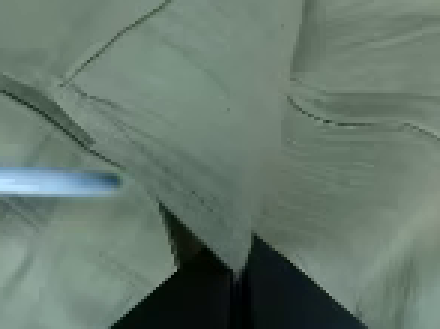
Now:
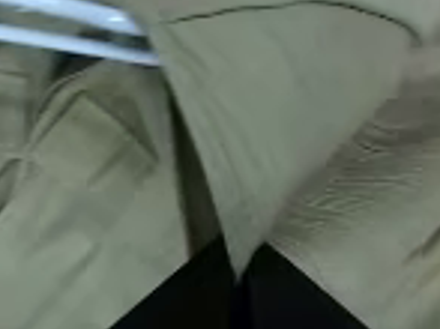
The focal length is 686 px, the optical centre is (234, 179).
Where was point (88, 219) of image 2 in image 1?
[20, 219]
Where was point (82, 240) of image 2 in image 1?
[18, 242]
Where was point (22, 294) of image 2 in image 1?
out of view
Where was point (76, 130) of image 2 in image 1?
out of view
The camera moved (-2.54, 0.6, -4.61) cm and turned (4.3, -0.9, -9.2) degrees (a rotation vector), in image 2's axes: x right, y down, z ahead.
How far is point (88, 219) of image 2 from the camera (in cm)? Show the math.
Same point in image 1: (20, 219)
Lens distortion: small
Corrected for the turn = (20, 219) rotated by (-4.3, 0.9, 9.2) degrees = (23, 236)
Parallax in x = 23 − 88 = -65 px
Pixels from centre = 23 − 234 = -211 px
Depth = (focal length × move right − pixels from centre × move ahead) / parallax = (686 × (-2.54) − (-211) × (-4.61)) / (-65) = (-1742.44 − 972.71) / (-65) = -2715.15 / (-65) = 41.8 cm
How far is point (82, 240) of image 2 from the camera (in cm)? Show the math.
Same point in image 1: (18, 242)
Lens distortion: small
Corrected for the turn = (18, 242) rotated by (-4.3, 0.9, 9.2) degrees = (17, 259)
Parallax in x = 17 − 82 = -65 px
Pixels from centre = 17 − 234 = -217 px
Depth = (focal length × move right − pixels from centre × move ahead) / parallax = (686 × (-2.54) − (-217) × (-4.61)) / (-65) = (-1742.44 − 1000.37) / (-65) = -2742.81 / (-65) = 42.2 cm
